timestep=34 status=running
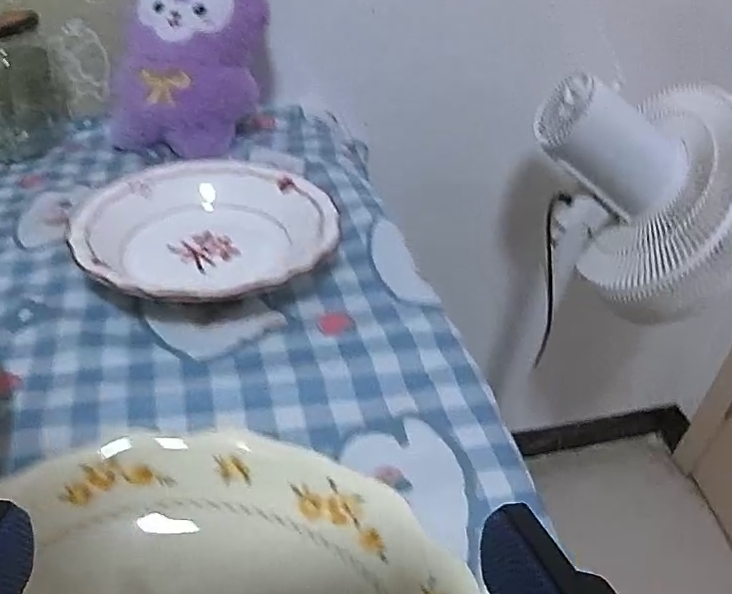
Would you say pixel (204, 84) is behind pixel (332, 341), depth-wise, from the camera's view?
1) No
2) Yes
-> 2)
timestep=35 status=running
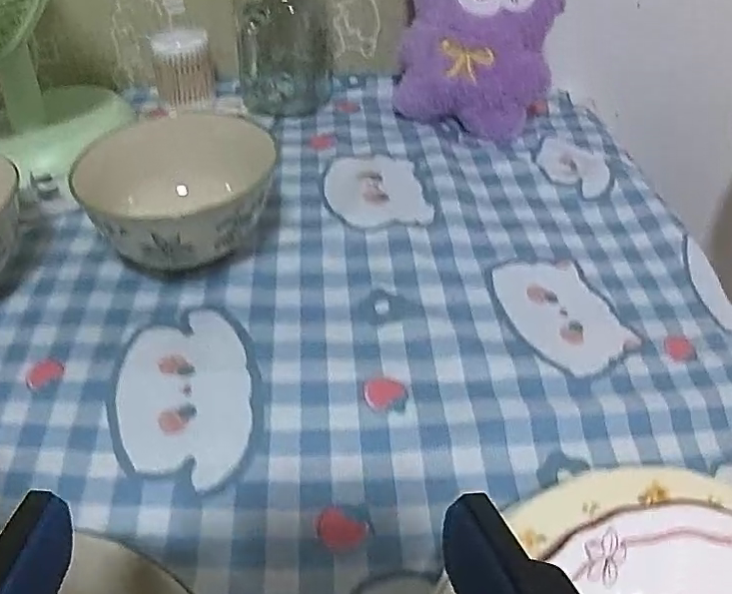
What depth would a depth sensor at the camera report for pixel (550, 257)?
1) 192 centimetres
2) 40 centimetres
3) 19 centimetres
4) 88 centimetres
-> 2)
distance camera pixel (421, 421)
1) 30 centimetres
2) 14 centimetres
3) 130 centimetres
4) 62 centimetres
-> 1)
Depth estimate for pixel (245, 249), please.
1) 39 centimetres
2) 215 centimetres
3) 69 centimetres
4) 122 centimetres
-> 1)
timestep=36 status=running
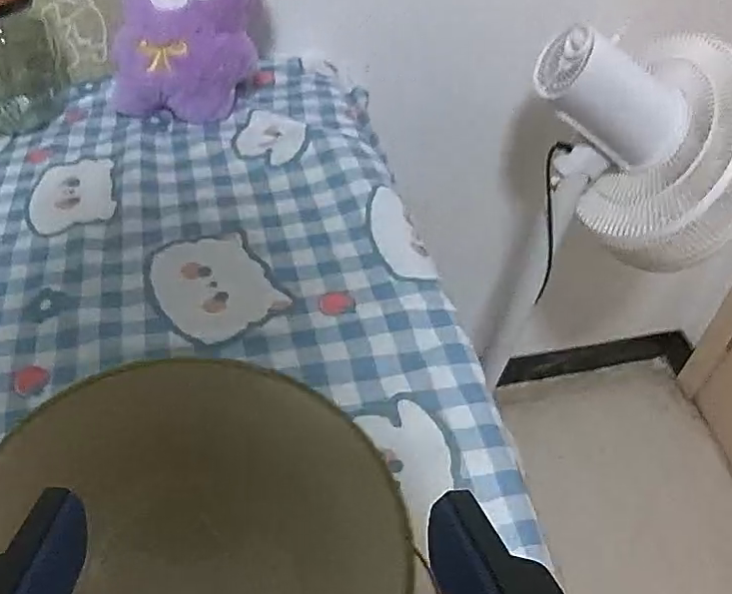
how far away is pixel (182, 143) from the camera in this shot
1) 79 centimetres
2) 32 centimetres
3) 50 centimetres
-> 3)
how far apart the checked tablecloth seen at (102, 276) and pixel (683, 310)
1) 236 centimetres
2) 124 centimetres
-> 2)
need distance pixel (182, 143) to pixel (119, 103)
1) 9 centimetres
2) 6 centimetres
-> 1)
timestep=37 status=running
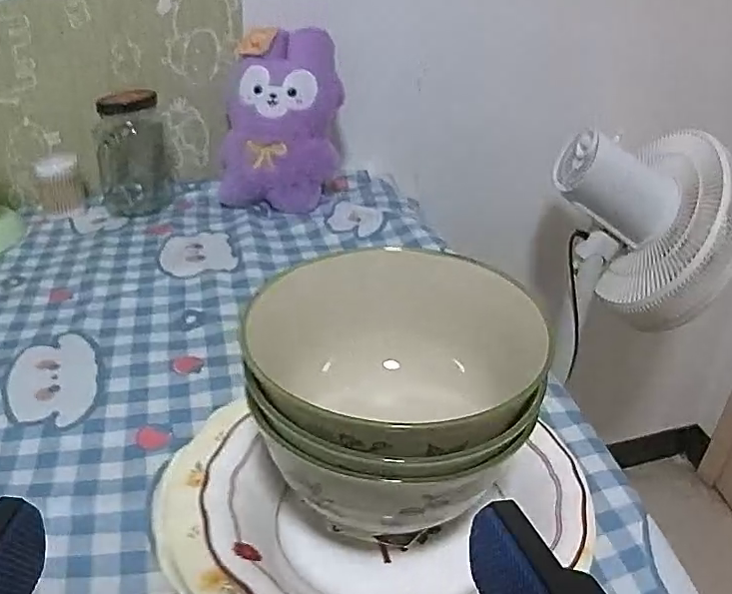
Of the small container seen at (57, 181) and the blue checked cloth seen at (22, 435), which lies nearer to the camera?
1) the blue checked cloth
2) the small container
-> 1)
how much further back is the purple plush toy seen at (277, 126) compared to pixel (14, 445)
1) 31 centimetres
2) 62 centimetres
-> 1)
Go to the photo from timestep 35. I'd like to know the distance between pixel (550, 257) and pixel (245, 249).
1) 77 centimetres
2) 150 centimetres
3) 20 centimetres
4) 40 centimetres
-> 3)
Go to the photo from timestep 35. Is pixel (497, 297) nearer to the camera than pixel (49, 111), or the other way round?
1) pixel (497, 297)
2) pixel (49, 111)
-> 1)
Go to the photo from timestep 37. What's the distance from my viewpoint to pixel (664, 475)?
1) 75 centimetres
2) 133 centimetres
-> 2)
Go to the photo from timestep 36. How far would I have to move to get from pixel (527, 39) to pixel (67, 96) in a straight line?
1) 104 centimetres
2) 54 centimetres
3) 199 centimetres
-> 2)
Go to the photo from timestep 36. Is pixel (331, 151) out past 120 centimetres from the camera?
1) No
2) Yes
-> 1)
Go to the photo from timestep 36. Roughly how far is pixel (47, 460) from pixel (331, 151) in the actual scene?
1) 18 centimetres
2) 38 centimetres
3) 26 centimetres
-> 2)
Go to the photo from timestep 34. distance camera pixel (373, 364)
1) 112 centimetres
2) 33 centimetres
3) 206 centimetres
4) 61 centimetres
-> 2)
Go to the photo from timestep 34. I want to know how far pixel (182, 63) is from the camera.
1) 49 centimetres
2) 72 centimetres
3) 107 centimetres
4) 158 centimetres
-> 1)
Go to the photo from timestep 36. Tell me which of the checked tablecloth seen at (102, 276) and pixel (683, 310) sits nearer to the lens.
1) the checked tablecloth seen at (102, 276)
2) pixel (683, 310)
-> 1)
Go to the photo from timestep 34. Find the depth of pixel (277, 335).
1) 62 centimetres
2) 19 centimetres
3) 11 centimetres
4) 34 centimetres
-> 4)
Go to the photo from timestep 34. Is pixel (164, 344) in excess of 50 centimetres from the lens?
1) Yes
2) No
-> 2)
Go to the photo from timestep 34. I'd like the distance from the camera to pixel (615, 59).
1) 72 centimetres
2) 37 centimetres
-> 1)
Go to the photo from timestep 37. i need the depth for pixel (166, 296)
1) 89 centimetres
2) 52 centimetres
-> 2)
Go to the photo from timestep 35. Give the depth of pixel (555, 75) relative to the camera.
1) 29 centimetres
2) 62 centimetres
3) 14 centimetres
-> 2)
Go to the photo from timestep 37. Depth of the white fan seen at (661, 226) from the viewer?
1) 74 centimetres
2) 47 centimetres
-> 1)
